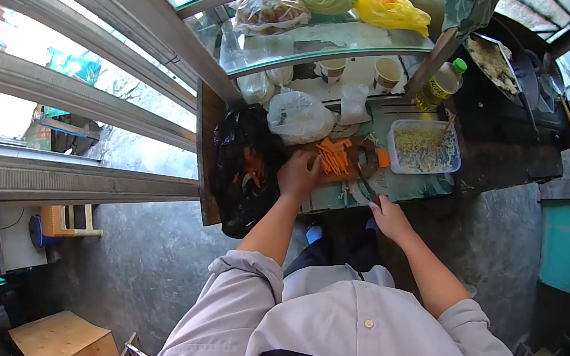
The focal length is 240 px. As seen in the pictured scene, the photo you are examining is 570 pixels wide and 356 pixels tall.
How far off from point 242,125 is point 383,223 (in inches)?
14.43

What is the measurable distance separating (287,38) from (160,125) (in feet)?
1.36

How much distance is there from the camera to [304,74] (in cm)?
61.8

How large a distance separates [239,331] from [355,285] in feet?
0.55

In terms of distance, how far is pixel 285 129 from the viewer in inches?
21.21

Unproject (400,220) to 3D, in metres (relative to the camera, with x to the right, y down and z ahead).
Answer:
(0.249, 0.085, 0.460)

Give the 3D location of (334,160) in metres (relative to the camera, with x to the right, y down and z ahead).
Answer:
(0.124, -0.046, 0.593)

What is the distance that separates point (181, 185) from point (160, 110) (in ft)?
4.99

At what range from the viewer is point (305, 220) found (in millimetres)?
1324

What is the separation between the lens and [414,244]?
407mm

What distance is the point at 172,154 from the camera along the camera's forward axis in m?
1.48

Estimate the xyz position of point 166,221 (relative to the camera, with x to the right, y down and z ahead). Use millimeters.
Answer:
(-821, 283, 1470)

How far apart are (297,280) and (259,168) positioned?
11.81 inches

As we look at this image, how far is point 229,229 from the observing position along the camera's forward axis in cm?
54.6

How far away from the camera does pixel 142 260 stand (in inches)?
57.68

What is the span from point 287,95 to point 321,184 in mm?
242

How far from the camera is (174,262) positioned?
1442 mm

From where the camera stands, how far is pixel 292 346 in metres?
0.19
